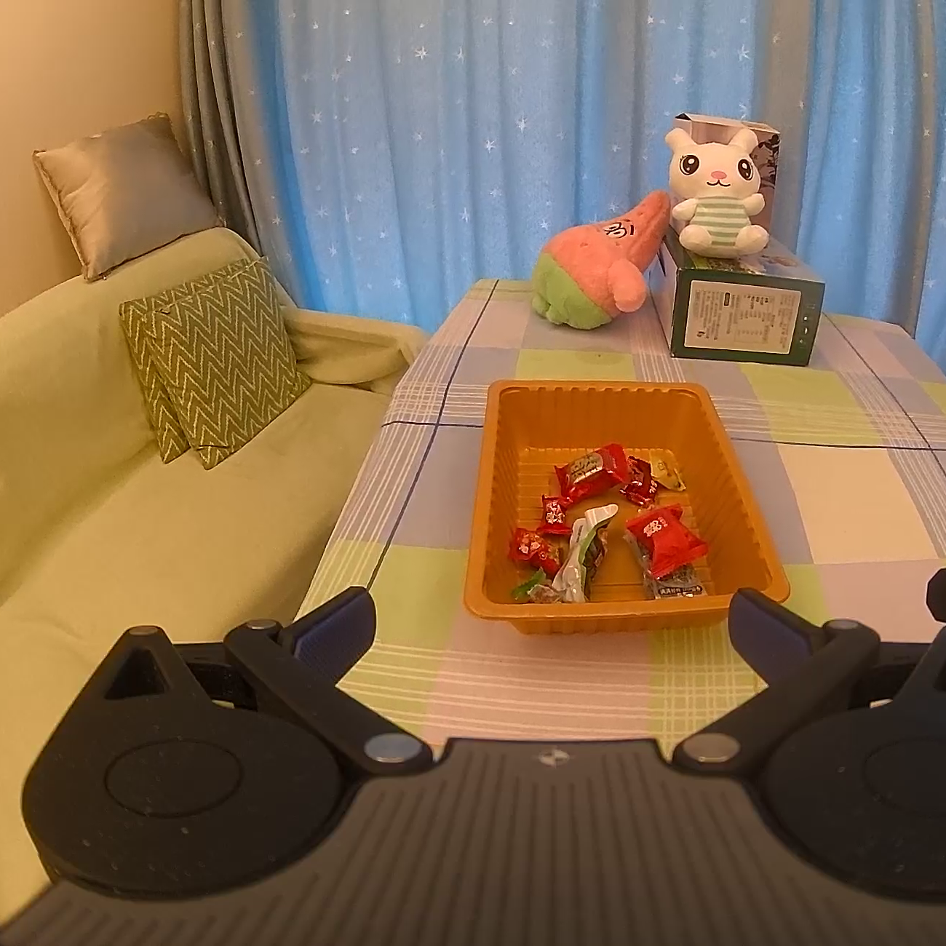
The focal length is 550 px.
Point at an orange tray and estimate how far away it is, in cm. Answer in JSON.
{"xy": [540, 425], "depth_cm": 53.4}
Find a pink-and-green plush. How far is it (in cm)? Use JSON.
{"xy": [589, 271], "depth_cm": 70.1}
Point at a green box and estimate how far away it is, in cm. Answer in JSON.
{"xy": [750, 307], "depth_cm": 65.1}
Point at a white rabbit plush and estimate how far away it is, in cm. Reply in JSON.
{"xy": [718, 182], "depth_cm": 59.9}
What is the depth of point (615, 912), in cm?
3.6
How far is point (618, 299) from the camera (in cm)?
68.5
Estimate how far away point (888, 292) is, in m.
0.852
